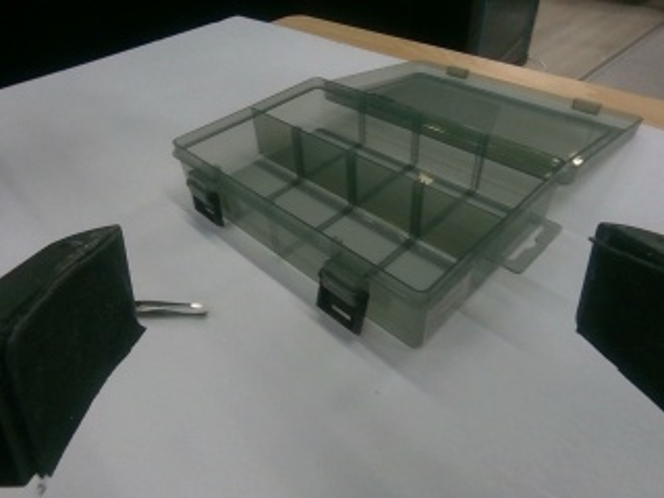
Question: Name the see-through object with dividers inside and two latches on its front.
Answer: A plastic compartment box

Question: Which one is more distant from the lens: the point at <73, 401> or the point located at <169, 308>?
Answer: The point located at <169, 308> is further away.

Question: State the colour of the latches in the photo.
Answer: The latches are black.

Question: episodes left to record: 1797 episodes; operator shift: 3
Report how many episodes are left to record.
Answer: There are 1797 episodes left to record.

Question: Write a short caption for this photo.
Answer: An open, see-through compartment box sits on a white surface between two dark gripper fingers.

Question: what is distance of the box located at <382, 196> to the camera
Answer: Roughly 10.4 inches from the viewpoint.

